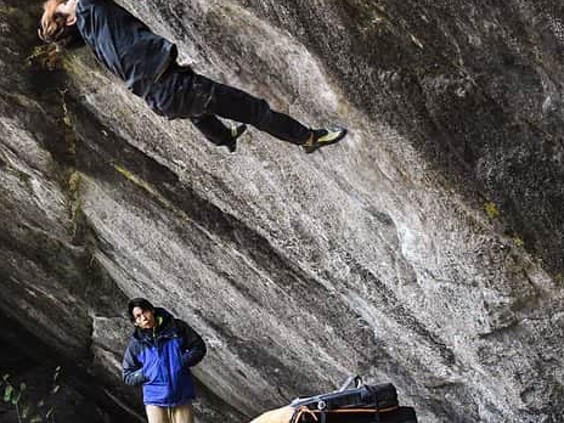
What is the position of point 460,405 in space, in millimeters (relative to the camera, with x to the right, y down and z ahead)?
(1335, 1467, 7999)

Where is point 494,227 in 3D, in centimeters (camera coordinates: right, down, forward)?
(123, 10, 623)

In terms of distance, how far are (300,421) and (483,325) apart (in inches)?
57.2

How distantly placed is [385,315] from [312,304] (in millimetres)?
691

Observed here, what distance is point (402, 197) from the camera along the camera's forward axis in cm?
627

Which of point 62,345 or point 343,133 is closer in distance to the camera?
point 343,133

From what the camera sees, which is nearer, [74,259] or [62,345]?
[74,259]

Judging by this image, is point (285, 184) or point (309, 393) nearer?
point (285, 184)

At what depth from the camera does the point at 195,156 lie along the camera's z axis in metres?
7.15

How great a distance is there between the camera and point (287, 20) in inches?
221

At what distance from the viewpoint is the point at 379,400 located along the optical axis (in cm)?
668

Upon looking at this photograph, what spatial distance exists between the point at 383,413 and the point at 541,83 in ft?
7.76

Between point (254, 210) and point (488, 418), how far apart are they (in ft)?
7.76

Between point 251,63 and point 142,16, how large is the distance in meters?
0.75

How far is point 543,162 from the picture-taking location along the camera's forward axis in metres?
5.86

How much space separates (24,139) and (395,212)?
315 cm

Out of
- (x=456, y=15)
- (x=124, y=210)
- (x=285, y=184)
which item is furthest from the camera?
(x=124, y=210)

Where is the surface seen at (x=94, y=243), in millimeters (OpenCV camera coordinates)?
(-1694, 291, 9216)

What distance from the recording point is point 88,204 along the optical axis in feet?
28.2

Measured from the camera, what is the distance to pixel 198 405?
1109 centimetres

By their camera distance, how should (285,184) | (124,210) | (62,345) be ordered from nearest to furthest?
(285,184) → (124,210) → (62,345)

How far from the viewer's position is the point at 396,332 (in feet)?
24.8

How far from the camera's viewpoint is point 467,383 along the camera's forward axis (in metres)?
7.66
